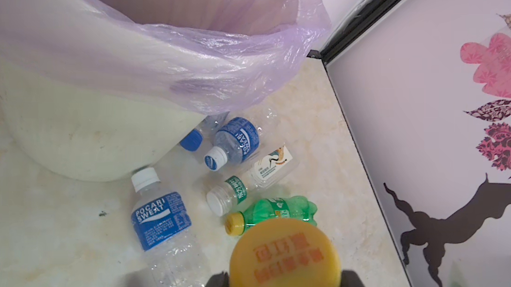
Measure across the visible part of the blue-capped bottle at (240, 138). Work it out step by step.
Real size ≈ 6.5 cm
Endpoints: (226, 123), (254, 154)
Size in pixels = √((254 − 226)² + (154 − 123)²) = 42 px
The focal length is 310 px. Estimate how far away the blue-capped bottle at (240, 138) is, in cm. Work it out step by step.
Depth = focal length × real size / size in pixels = 310 × 6.5 / 42 = 48.0 cm
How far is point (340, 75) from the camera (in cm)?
89.9
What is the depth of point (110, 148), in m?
0.314
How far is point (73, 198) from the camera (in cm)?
38.1
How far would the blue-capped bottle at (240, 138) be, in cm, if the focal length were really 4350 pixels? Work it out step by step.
Depth = focal length × real size / size in pixels = 4350 × 6.5 / 42 = 673.2 cm
